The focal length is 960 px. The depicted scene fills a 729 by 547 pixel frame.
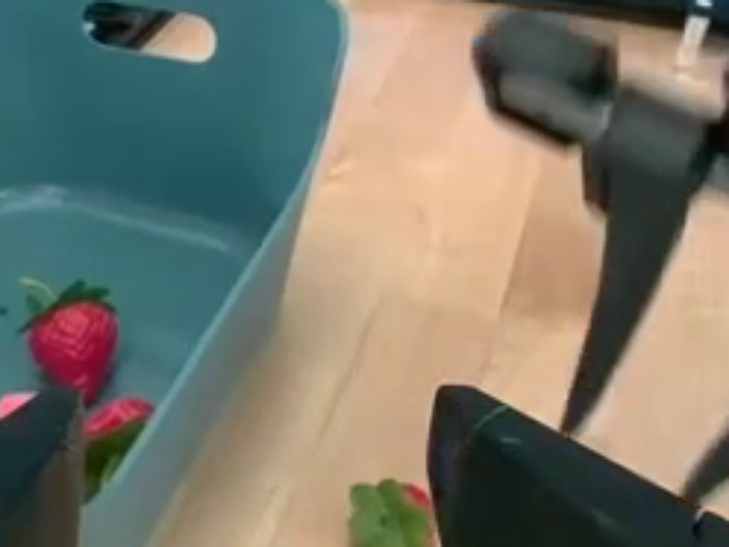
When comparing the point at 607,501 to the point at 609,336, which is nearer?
the point at 607,501

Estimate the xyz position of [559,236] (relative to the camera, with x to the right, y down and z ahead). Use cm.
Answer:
(8.4, -1.6, 44.8)

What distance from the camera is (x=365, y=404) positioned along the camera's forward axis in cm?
35.5

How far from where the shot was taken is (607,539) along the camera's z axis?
0.073 metres

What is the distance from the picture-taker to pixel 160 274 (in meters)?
0.396

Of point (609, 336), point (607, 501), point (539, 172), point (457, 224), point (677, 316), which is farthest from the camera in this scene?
point (539, 172)

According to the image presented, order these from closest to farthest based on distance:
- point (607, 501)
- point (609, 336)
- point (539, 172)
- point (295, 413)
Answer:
point (607, 501) < point (609, 336) < point (295, 413) < point (539, 172)

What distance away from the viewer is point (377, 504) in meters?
0.299

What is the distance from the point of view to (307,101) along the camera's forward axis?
355 mm

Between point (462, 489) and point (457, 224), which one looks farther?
point (457, 224)

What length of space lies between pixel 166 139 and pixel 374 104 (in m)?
0.161

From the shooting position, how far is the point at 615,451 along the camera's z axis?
352 mm

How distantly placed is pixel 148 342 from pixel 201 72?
11.2 cm

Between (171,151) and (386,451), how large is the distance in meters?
0.160

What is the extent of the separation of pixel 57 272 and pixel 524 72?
0.215m

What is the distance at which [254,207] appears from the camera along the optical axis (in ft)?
1.324

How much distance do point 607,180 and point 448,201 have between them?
0.194 m

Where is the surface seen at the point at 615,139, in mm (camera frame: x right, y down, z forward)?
(63, -35, 262)

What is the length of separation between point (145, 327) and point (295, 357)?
6.0 cm

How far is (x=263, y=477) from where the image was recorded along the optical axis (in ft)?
1.055

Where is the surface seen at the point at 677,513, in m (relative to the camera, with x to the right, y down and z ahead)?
(0.023, 0.018, 0.079)

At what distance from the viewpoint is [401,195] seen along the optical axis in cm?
46.3
